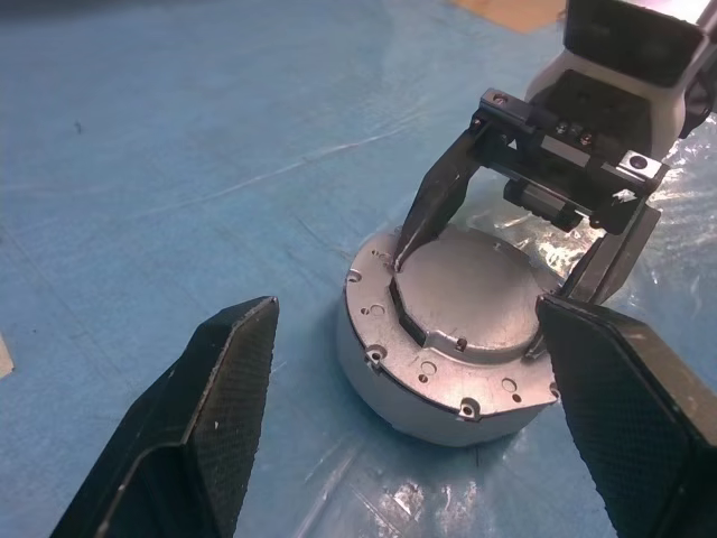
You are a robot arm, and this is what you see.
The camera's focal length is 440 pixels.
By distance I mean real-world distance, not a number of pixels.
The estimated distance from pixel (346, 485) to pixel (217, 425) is 10cm.
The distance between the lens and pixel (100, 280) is 20cm.
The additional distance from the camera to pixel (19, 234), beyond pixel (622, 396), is 14cm.
